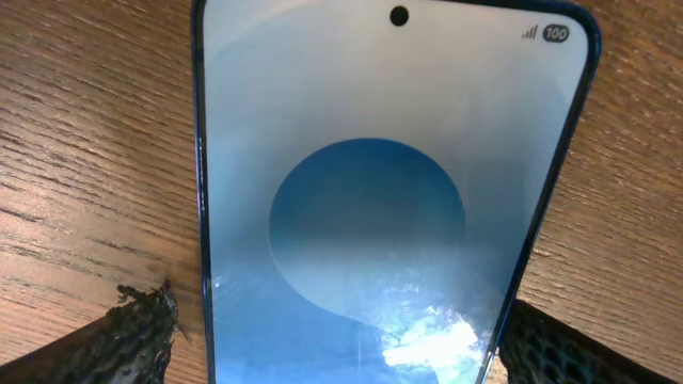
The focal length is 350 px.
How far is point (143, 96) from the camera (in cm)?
7.8
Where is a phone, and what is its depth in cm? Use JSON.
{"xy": [387, 108], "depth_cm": 7.1}
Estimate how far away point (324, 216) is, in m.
0.079
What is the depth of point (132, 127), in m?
0.081
